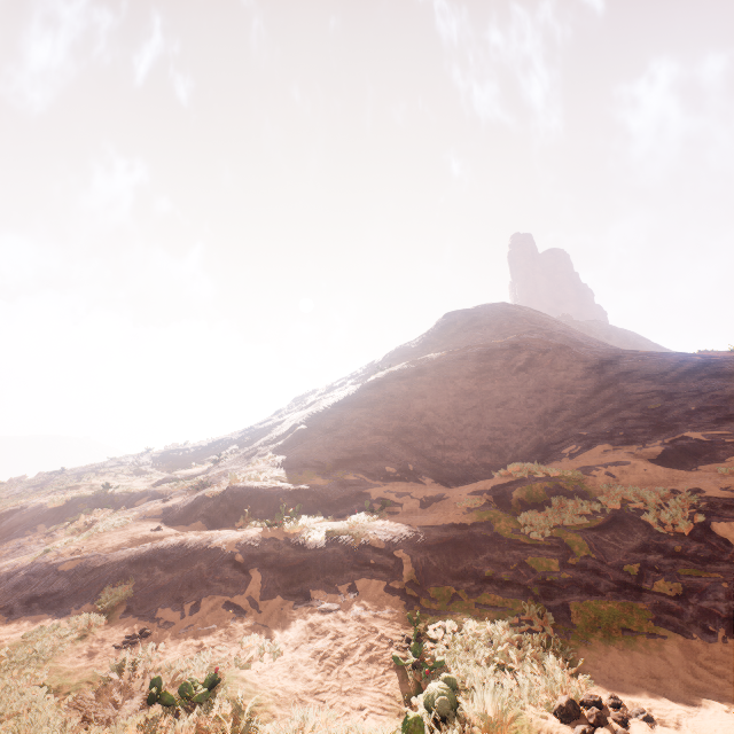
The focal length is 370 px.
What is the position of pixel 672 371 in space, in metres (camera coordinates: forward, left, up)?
(13.46, -11.21, -0.15)

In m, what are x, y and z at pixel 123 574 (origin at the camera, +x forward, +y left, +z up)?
(8.66, 5.75, -4.88)

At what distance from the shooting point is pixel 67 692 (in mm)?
5086

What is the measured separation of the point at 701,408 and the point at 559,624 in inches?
388

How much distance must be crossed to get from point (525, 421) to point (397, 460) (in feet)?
18.6

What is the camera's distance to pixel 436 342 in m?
33.8

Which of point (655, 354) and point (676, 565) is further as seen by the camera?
point (655, 354)

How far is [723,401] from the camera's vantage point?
1097 cm

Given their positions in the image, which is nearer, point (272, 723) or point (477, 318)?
point (272, 723)

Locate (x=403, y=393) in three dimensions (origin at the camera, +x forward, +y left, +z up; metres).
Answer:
(17.80, -1.75, -1.31)

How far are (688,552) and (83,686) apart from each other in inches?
366

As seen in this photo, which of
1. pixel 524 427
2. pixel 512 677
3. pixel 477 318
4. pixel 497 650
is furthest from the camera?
pixel 477 318

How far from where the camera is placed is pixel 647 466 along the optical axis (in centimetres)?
905

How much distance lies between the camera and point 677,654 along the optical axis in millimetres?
4398

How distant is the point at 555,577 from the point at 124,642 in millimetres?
7225

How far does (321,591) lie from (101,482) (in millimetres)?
22167

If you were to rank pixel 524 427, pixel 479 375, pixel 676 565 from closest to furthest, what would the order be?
1. pixel 676 565
2. pixel 524 427
3. pixel 479 375

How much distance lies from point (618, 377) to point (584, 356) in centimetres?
241

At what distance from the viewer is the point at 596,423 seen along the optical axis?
12711 mm

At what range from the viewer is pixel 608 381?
48.5ft

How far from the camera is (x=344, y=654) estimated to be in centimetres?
505

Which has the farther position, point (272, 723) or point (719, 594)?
point (719, 594)

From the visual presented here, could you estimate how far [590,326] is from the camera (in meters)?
60.5
